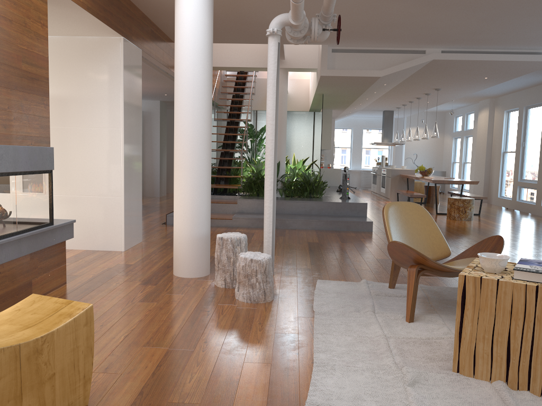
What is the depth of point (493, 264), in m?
2.35
